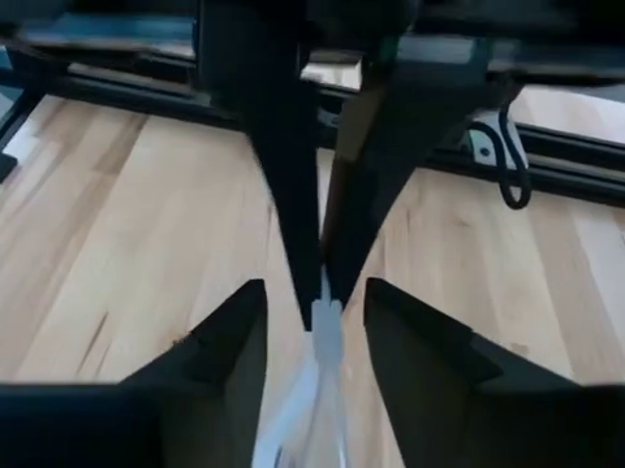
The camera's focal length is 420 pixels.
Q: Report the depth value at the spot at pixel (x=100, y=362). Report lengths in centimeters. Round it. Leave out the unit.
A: 24
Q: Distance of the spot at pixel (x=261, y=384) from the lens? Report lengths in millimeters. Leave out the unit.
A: 93
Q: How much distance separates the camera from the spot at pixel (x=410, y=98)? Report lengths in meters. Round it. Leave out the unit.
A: 0.10
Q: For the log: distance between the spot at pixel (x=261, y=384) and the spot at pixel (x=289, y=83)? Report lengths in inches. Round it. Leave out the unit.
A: 3
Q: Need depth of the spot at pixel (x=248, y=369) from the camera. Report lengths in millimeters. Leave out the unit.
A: 75
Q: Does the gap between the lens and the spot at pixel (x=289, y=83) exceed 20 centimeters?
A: no
